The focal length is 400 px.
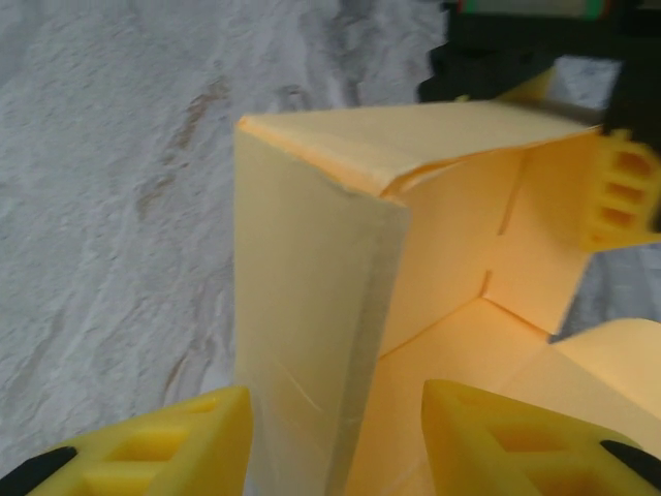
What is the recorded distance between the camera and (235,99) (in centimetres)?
27.8

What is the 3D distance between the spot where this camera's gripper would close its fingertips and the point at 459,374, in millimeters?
96

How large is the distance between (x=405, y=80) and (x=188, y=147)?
0.749 ft

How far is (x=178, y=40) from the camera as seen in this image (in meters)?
0.28

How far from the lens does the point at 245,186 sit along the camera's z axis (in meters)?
0.08

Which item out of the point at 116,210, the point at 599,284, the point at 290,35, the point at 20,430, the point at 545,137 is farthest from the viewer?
the point at 599,284

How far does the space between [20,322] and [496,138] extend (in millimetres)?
202

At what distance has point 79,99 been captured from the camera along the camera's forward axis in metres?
0.23

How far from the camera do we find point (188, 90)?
0.863 feet

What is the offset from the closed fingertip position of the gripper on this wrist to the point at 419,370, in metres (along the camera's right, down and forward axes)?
(0.036, 0.016, 0.077)

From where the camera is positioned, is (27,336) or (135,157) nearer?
(27,336)

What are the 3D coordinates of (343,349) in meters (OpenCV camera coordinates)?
(0.002, 0.017, 0.067)

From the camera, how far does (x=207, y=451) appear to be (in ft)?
0.21

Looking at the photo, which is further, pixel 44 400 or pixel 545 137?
pixel 44 400

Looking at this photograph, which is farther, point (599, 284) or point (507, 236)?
point (599, 284)

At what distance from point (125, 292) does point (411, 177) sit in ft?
0.60

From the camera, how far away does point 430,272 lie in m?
0.17

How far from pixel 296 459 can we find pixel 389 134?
0.07m

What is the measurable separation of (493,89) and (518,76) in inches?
0.58

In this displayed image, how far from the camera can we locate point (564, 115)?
0.12m

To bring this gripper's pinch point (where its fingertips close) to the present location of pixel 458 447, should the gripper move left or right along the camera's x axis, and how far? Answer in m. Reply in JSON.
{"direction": "right", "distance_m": 0.021}

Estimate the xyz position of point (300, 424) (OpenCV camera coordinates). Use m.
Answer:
(-0.007, 0.037, 0.085)

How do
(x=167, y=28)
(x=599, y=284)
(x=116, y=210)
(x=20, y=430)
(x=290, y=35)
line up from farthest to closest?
1. (x=599, y=284)
2. (x=290, y=35)
3. (x=167, y=28)
4. (x=116, y=210)
5. (x=20, y=430)

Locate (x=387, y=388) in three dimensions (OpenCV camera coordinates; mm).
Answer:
(22, 56, 162)

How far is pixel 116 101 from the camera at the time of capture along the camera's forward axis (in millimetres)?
237

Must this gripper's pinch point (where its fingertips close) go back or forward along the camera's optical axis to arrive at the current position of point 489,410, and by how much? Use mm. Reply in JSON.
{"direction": "back", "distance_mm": 19}

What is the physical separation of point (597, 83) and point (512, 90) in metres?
0.54
